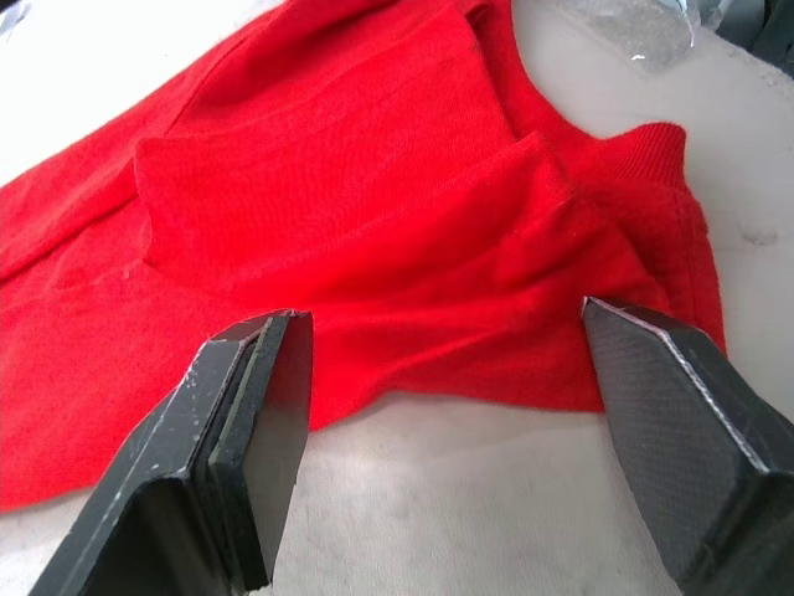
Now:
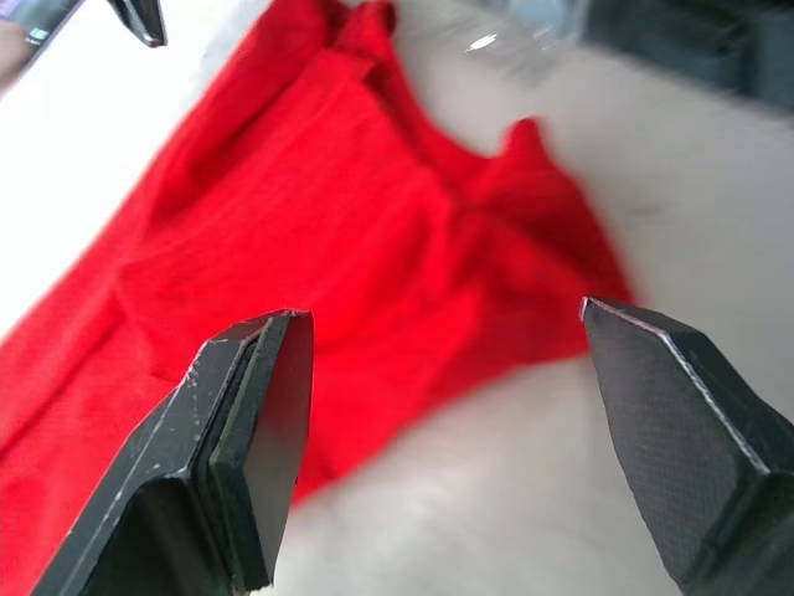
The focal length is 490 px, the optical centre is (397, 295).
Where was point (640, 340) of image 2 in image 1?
on the gripper
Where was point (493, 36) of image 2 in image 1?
[621, 8]
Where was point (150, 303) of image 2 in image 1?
[164, 188]
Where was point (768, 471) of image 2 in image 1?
on the gripper
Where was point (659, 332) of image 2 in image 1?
on the gripper
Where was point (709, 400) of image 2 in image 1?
on the gripper
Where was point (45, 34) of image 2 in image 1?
out of view
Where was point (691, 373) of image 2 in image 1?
on the gripper
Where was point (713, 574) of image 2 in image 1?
on the gripper
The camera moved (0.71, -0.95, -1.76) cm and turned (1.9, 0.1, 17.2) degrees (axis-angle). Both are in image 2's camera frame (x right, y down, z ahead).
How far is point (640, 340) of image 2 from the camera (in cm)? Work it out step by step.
Same point in image 1: it moves with the camera, so can't triangulate
Estimated depth: about 7.7 cm
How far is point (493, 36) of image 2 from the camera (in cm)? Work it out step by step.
Same point in image 1: (621, 8)
Lens distortion: small
Corrected for the turn = (621, 8) rotated by (-1.9, -0.1, -17.2) degrees = (525, -22)
Disparity in y = -22 - 36 = -58 px
Pixels from centre = -22 - 295 = -317 px
Depth = (focal length * move down - pixels from centre * move ahead) / disparity = (490 * (-0.95) - (-317) * (-1.76)) / (-58) = (-465.5 - 557.92) / (-58) = -1023.42 / (-58) = 17.6 cm
